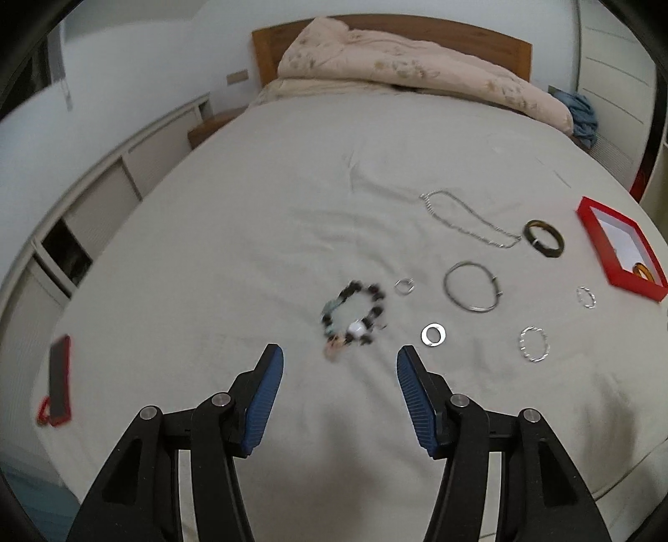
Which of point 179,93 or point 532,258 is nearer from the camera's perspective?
point 532,258

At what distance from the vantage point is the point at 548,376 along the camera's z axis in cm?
17.6

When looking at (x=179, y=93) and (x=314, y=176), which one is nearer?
(x=314, y=176)

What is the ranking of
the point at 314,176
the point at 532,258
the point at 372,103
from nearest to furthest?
the point at 532,258, the point at 314,176, the point at 372,103

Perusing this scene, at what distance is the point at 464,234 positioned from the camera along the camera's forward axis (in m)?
0.301

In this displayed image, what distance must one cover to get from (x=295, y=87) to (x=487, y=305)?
1304 millimetres

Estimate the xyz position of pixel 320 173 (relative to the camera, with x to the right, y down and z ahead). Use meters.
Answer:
(-0.033, -0.196, 0.428)

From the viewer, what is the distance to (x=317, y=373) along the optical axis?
8.26 inches

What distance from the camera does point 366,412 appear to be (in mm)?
185

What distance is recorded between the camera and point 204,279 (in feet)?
0.959

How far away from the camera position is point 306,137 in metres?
0.576

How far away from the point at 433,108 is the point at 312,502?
110.0 cm

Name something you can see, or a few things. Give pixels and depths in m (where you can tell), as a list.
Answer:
- folded pink duvet (409, 69): 0.838 m
- small ring (404, 287)
- white ring (433, 334)
- dark bangle (544, 239)
- red case (59, 382)
- dark beaded bracelet (355, 314)

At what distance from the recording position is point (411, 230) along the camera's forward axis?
31.1cm

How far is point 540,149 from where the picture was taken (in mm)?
529

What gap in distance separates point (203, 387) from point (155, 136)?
4.862 feet

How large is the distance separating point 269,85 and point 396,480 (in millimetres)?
1523

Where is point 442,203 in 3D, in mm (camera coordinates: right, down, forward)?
(151, -118, 346)
